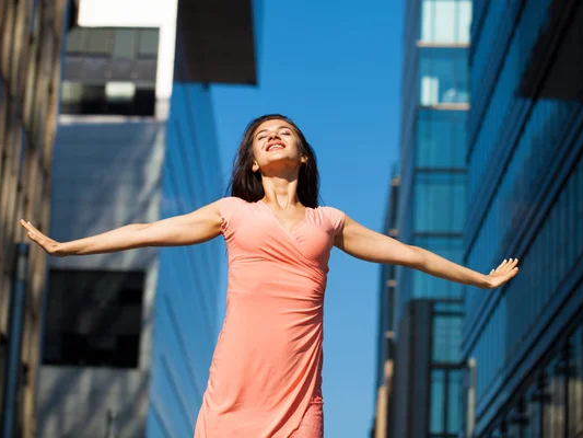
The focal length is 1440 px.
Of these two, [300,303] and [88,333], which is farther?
[88,333]

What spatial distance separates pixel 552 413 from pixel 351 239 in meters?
36.5

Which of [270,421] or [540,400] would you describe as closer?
[270,421]

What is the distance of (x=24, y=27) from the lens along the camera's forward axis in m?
41.2

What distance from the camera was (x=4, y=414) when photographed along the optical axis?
83.5 ft

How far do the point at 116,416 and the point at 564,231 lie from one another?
39.8 metres

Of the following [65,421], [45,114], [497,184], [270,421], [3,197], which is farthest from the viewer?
[65,421]

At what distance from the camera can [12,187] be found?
40.5m

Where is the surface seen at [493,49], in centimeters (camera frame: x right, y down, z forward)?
(804, -672, 5711)

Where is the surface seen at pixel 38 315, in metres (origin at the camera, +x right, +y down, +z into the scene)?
(-8.15, 3.12, 46.24)

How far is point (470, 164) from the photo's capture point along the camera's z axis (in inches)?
2593

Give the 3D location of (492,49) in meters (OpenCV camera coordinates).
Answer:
(8.06, -6.77, 57.55)

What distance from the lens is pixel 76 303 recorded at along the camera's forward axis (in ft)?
262

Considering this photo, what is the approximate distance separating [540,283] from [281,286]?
3819 cm

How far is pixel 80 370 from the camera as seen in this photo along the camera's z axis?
77936mm

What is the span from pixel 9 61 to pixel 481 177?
26777 millimetres

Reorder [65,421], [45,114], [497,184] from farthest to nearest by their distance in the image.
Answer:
[65,421] → [497,184] → [45,114]

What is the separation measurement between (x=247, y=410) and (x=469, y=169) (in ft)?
201

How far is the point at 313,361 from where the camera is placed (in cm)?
572

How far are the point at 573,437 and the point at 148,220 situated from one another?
4528 cm

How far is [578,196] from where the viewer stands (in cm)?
3720

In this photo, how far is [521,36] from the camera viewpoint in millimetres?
48827

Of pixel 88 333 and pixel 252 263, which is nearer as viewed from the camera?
pixel 252 263
